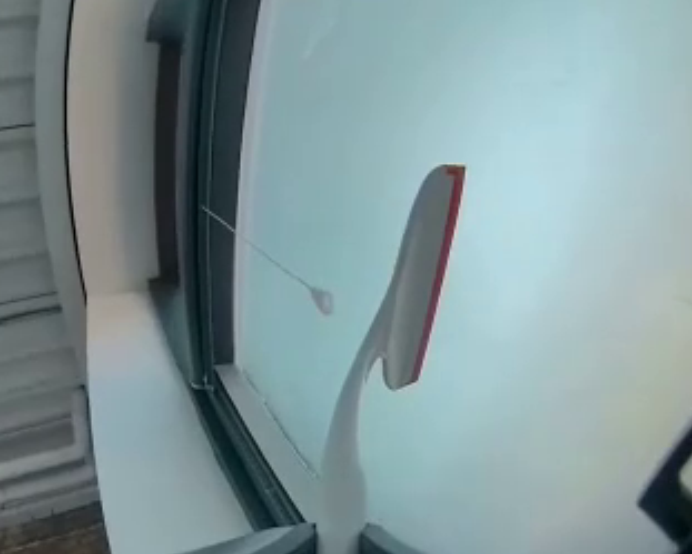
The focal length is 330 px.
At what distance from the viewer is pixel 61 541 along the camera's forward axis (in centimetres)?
92.9

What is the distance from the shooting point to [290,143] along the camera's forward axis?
0.463 meters

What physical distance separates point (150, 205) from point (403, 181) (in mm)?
1107

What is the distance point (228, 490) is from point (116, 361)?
508 mm

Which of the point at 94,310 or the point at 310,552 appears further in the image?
the point at 94,310

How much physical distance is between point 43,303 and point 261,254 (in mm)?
1297

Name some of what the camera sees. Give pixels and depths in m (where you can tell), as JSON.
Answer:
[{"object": "red-edged blade", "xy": [419, 272]}, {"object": "handle", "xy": [348, 477], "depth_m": 0.091}]

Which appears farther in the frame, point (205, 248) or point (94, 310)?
point (94, 310)

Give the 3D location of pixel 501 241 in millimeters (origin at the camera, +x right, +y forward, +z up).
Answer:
(108, 226, 28)

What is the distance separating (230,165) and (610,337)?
23.68 inches

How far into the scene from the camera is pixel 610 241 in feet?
0.546

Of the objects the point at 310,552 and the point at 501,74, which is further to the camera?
the point at 501,74

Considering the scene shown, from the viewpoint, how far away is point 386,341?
124mm

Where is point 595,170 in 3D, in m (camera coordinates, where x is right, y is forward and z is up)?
(0.142, 0.173, 0.069)

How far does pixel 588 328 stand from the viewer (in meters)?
0.175

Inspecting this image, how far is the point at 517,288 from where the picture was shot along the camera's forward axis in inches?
8.50

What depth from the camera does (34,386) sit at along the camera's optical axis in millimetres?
1182

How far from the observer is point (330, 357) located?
41.6 centimetres
